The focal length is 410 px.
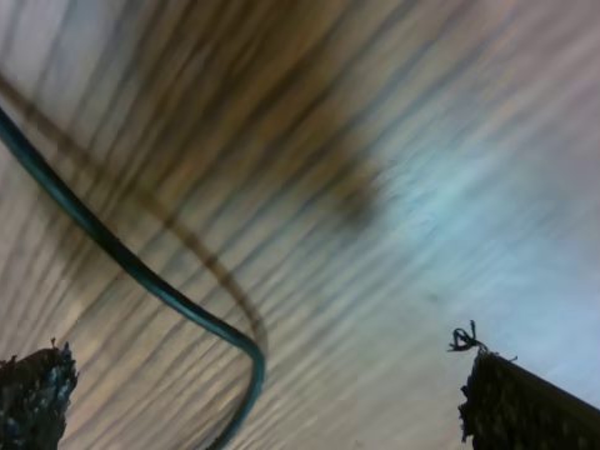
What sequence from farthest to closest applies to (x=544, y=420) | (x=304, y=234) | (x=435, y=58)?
1. (x=304, y=234)
2. (x=435, y=58)
3. (x=544, y=420)

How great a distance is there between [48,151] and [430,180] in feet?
0.33

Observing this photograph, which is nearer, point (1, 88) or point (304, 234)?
point (1, 88)

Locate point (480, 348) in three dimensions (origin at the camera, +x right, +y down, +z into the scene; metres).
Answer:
(0.066, 0.045, 0.153)

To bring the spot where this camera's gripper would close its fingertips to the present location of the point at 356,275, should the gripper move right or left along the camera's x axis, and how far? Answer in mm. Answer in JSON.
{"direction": "right", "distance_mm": 24}

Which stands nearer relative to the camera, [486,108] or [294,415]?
[486,108]

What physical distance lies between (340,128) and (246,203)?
1.28 inches

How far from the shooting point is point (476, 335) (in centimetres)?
14.9

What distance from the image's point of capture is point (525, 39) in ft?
0.32

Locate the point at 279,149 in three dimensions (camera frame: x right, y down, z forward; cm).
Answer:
(-0.6, -2.0, 10.5)

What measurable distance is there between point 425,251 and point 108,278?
98mm

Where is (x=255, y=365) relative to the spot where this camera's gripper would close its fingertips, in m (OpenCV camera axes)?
(-0.010, 0.016, 0.051)

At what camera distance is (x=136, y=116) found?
0.319ft

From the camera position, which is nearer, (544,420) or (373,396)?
(544,420)

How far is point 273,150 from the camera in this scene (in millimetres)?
105

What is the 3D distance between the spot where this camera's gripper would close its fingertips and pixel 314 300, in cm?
4.1

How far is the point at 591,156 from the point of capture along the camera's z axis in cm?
11.5

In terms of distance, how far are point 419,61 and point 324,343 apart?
0.311 feet

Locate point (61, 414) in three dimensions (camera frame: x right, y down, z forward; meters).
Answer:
(-0.054, 0.043, 0.087)

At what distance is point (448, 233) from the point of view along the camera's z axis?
124 millimetres

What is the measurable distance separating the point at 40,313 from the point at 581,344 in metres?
0.19

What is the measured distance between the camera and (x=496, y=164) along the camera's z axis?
0.373 ft

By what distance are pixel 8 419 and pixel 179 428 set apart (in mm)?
106

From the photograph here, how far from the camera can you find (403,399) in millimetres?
165

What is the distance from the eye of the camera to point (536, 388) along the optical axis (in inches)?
3.01

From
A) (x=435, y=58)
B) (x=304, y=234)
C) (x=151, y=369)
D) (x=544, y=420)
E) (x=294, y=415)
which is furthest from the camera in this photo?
(x=294, y=415)

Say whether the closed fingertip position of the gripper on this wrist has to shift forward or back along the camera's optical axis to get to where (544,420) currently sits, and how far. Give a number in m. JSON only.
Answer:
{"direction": "back", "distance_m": 0.022}
